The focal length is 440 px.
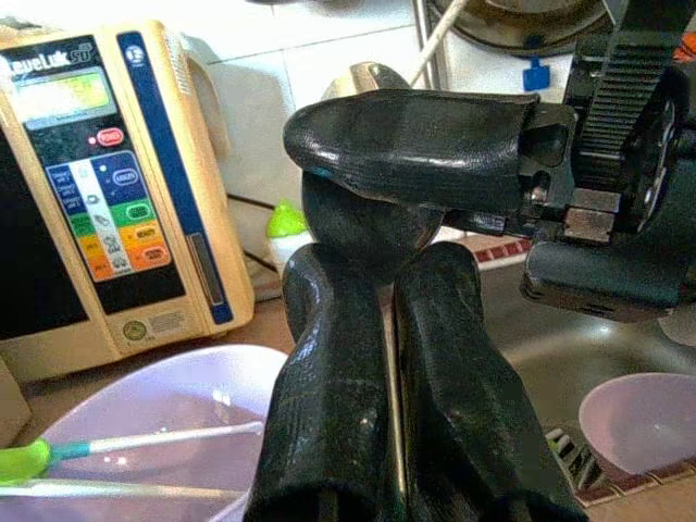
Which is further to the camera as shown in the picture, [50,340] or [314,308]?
[50,340]

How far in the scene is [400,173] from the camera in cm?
9.8

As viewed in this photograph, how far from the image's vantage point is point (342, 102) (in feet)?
0.357

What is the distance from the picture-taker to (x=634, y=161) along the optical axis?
8.6 centimetres

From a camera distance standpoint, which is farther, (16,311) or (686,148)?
(16,311)

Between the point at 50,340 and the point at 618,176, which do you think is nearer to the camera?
the point at 618,176

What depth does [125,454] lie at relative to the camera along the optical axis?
0.770 feet

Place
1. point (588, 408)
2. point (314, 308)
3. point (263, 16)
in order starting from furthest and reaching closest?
1. point (263, 16)
2. point (588, 408)
3. point (314, 308)

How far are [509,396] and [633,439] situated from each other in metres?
0.413

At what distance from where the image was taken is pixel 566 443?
42.6 cm

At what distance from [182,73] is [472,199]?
0.362 meters

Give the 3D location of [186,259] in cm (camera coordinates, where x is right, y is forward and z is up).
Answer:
(-14.4, 39.0, 0.3)

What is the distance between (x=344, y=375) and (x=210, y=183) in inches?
14.32

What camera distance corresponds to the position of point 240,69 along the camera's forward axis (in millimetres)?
509

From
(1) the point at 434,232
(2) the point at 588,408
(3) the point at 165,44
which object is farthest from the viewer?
(2) the point at 588,408

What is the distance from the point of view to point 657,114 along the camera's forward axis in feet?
0.267

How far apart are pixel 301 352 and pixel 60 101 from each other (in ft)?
1.222

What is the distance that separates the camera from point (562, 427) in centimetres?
45.6

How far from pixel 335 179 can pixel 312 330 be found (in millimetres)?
51

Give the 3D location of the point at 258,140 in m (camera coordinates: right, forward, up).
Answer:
(-0.111, 0.538, 0.150)

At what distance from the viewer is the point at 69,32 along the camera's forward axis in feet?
1.068

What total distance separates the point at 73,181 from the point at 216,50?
0.782 feet

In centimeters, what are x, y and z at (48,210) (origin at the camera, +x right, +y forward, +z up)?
(-24.5, 35.7, 4.3)
